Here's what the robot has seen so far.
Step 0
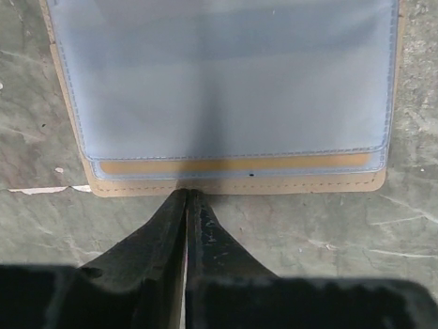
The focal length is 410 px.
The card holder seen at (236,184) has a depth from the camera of one hundred forty-seven millimetres.
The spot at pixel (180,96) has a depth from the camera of one hundred twenty-nine millimetres.
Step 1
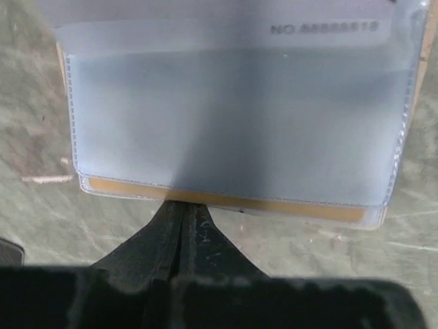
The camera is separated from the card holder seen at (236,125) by one hundred eleven millimetres.
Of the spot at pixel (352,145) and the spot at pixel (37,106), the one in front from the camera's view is the spot at pixel (352,145).
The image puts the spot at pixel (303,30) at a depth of ninety-eight millimetres.
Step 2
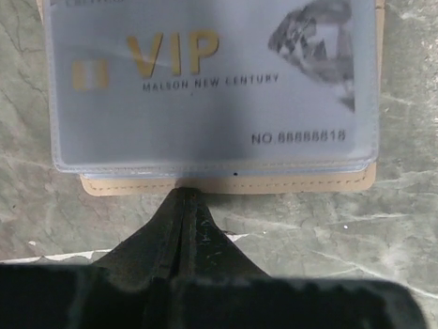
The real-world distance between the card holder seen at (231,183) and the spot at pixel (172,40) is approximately fifty-four millimetres.
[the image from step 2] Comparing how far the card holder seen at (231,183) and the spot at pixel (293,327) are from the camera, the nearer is the spot at pixel (293,327).
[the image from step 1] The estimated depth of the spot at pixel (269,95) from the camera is one hundred seven millimetres.
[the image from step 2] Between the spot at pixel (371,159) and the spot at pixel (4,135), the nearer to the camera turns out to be the spot at pixel (371,159).
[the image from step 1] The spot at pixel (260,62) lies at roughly one hundred four millimetres from the camera.
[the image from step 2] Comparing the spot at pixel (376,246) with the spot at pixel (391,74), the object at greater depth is the spot at pixel (376,246).
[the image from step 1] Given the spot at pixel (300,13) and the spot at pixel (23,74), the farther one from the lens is the spot at pixel (23,74).
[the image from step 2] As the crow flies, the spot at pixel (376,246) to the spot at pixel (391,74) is sixty-five millimetres.
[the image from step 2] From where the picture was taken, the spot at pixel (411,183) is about one hundred thirty-nine millimetres away.
